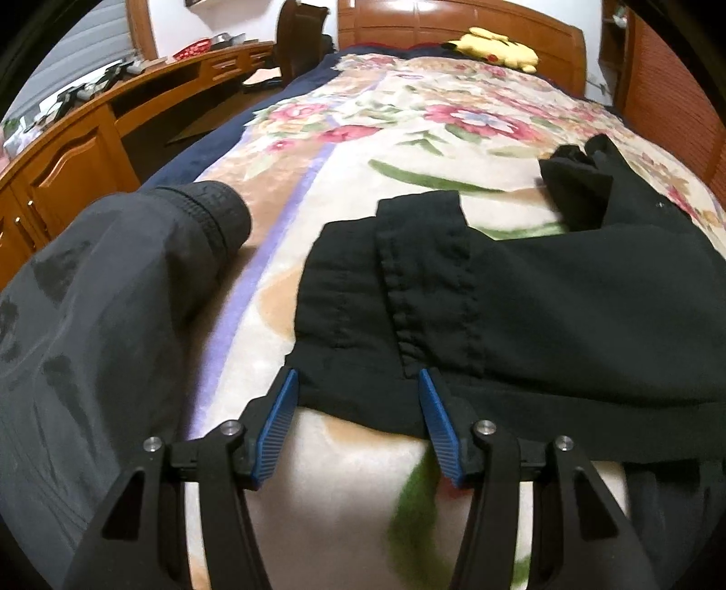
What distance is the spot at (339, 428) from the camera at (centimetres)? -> 11.1
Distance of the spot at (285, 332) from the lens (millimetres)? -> 141
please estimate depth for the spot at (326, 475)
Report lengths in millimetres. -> 98
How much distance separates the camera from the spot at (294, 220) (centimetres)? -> 19.9
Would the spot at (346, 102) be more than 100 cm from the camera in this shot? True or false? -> False
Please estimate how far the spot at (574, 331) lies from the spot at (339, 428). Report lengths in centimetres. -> 10.8
